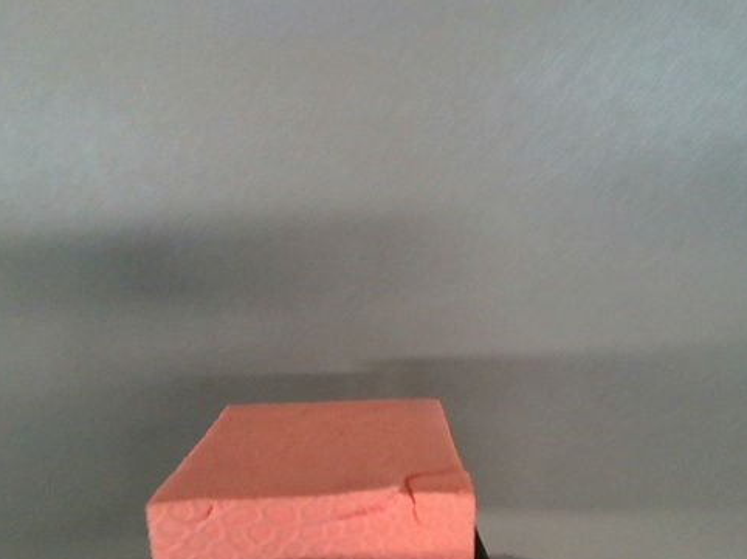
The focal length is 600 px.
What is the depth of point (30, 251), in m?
0.226
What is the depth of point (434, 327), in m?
0.214
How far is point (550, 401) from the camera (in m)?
0.214
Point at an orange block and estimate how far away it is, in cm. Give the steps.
Pixel: (313, 525)
Opposite edges: (149, 534), (473, 534)
Apparent size = 473 − 149 = 324 px
True size ≈ 5.8 cm
Depth = focal length × true size / apparent size = 600 × 5.8 / 324 = 10.7 cm
